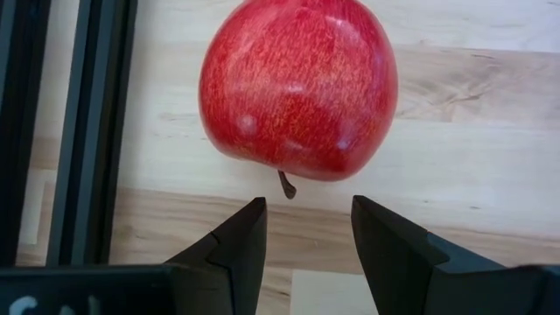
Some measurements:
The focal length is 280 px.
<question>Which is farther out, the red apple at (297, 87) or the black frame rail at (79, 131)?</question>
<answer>The black frame rail</answer>
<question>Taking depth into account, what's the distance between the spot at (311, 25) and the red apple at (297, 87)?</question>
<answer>2.1 centimeters</answer>
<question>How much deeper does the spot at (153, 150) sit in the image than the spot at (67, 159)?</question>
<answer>2.2 centimeters</answer>
